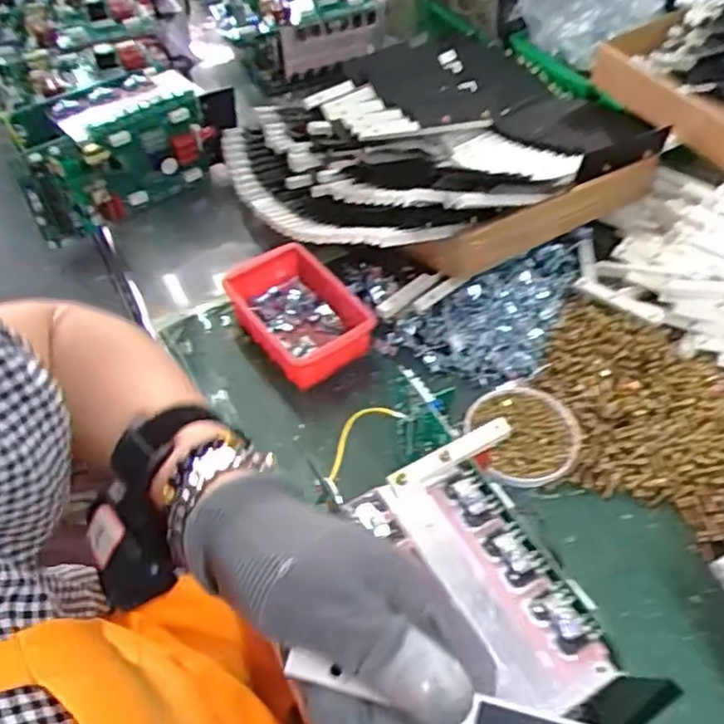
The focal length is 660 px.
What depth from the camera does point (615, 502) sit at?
55.9 cm

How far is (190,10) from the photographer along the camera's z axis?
1.160 metres

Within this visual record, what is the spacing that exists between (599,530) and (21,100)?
841mm

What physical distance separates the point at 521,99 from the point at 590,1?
18.0 centimetres

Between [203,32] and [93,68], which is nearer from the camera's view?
[93,68]

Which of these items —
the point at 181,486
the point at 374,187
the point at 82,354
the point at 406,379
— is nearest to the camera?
the point at 181,486

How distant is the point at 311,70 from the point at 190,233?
1.171ft

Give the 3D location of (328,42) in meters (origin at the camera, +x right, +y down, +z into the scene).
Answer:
(-0.052, -0.496, 1.020)

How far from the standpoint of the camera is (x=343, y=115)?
2.780ft

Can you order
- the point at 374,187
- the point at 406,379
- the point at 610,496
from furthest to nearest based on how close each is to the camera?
the point at 374,187
the point at 610,496
the point at 406,379

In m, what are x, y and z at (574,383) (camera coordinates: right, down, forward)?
(0.203, 0.020, 0.627)

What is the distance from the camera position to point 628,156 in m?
0.730

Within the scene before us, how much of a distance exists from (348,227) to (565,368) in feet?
0.841

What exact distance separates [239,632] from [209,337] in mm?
300

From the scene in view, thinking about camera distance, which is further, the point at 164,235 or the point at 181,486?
the point at 164,235

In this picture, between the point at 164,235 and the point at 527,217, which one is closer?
the point at 527,217

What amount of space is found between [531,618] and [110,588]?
23.9 centimetres

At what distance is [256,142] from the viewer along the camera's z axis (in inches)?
33.10

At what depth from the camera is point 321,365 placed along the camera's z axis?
0.624m

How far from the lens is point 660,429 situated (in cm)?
58.9

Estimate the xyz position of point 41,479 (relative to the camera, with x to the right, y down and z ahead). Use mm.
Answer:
(-159, 58, 324)

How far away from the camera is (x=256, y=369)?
68.6 cm

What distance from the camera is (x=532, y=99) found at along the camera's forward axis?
889 millimetres
